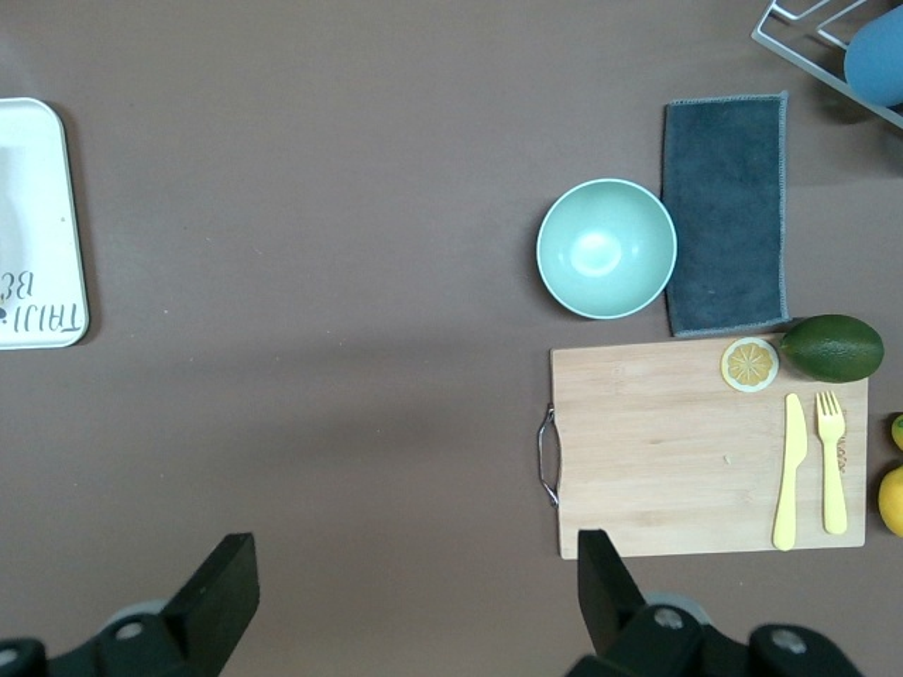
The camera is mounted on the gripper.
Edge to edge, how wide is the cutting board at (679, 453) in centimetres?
Roughly 32.5cm.
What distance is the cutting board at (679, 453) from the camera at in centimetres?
Roughly 58.1cm.
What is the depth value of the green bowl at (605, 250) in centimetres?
Roughly 56.2cm.
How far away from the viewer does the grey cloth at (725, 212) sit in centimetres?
Roughly 55.8cm.
